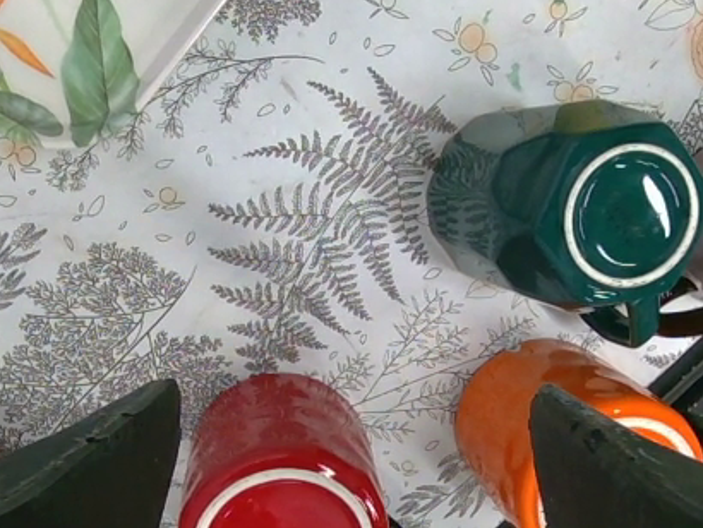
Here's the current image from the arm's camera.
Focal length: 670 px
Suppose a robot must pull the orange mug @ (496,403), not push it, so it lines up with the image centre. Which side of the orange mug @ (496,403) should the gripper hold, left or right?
Left
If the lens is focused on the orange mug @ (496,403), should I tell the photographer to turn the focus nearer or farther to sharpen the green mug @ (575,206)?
Nearer
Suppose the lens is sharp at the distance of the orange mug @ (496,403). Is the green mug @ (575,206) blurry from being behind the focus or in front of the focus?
In front of the focus
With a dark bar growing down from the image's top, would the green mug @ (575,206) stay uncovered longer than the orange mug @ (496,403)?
No
